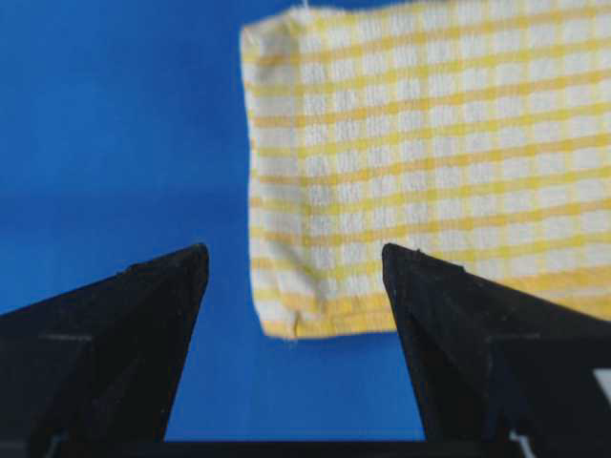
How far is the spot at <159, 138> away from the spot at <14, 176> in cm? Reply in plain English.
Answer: approx 7.9 cm
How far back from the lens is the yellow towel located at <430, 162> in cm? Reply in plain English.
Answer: The depth is 26.6 cm.
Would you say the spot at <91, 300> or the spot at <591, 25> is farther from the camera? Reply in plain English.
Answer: The spot at <591, 25> is further away.
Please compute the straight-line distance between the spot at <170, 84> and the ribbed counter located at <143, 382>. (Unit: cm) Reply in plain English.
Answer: The camera can't see the ribbed counter from here.
